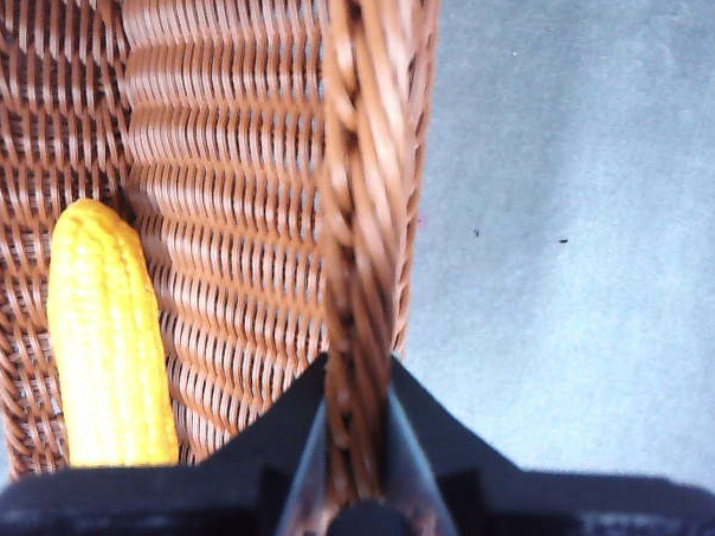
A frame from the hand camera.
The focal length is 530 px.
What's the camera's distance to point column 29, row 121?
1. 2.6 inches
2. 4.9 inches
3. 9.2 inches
3.
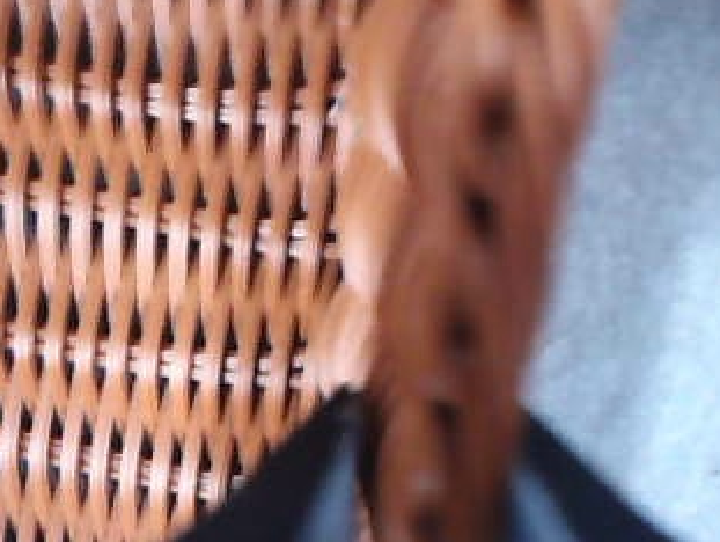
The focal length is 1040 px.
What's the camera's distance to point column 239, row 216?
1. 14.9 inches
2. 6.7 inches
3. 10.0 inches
2.
